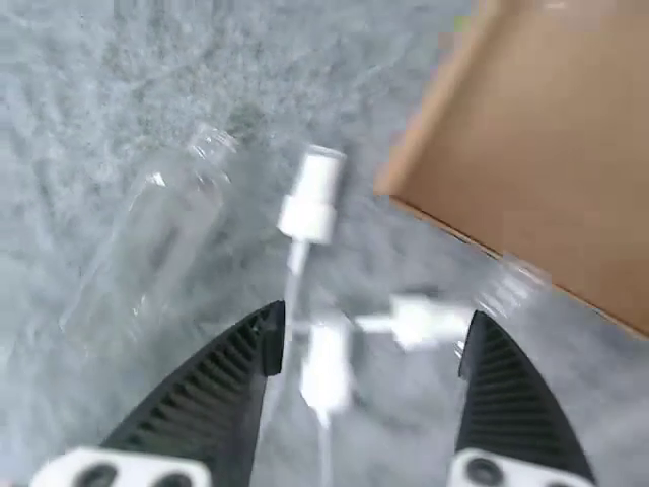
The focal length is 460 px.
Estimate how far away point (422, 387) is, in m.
0.229
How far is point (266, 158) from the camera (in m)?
0.218
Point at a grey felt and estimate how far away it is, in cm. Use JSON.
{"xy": [109, 81], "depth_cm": 21.7}
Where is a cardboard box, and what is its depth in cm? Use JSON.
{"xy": [521, 156], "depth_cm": 21.2}
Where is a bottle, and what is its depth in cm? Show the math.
Position in the image: (176, 202)
Opposite edges: (84, 354), (221, 131)
Span in the image = √((221 - 84)² + (354 - 131)²) = 262 px
Real span ≈ 13.5 cm
Depth = focal length × real span / span in the image = 460 × 13.5 / 262 = 23.7 cm
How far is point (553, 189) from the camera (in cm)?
21.2
